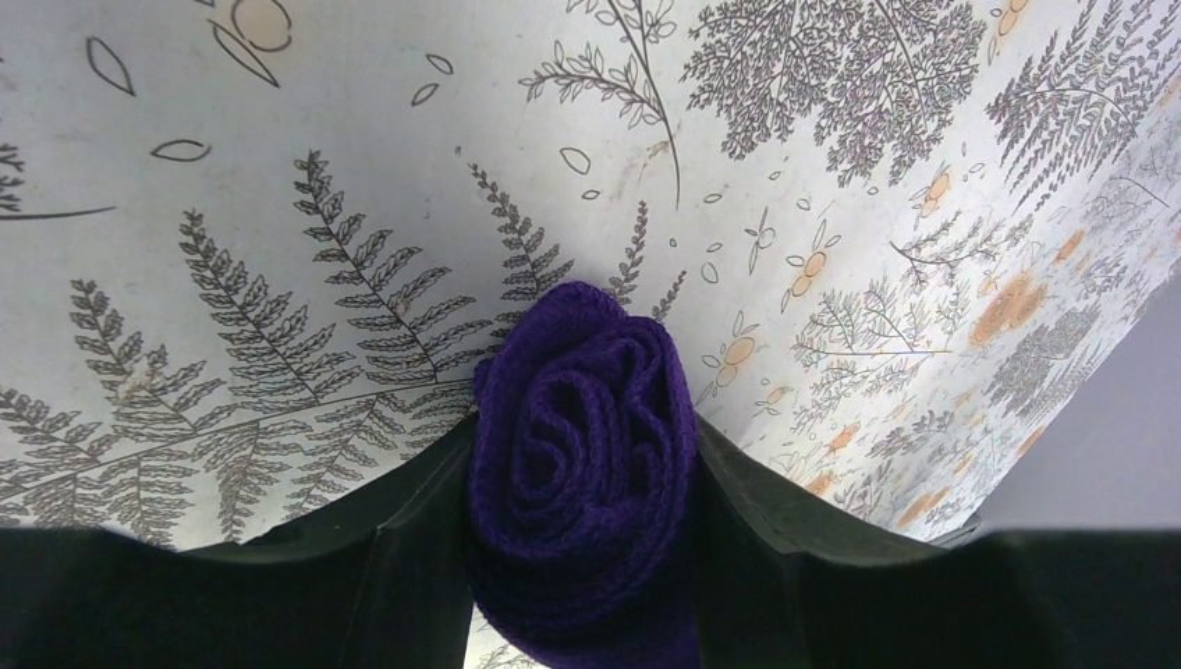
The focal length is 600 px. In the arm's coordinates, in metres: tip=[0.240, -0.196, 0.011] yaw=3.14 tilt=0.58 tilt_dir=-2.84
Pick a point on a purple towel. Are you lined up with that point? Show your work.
Purple towel: pixel (584, 456)
Going straight down, the gripper lands at: (556, 387)
Gap right in the picture ≈ -0.013 m (as if seen from straight overhead; perspective puts the point's pixel right of the landing spot)
Gap up in the picture ≈ 0.018 m (as if seen from straight overhead; perspective puts the point's pixel below the landing spot)
Picture right, in the arm's axes = (cos(yaw), sin(yaw)) = (cos(3.14), sin(3.14)) = (-1.000, 0.002)
Picture up, in the arm's axes = (-sin(yaw), cos(yaw)) = (-0.002, -1.000)
Move = gap right × picture right + gap up × picture up = -0.013 × (-1.000, 0.002) + 0.018 × (-0.002, -1.000) = (0.013, -0.018) m
Goal = tip + move = (0.240, -0.196) + (0.013, -0.018) = (0.253, -0.214) m
Distance to move = √(0.013² + (-0.018)²) = 0.022 m
Lined up (within 0.02 m)? 0.022 ≥ 0.02, so no
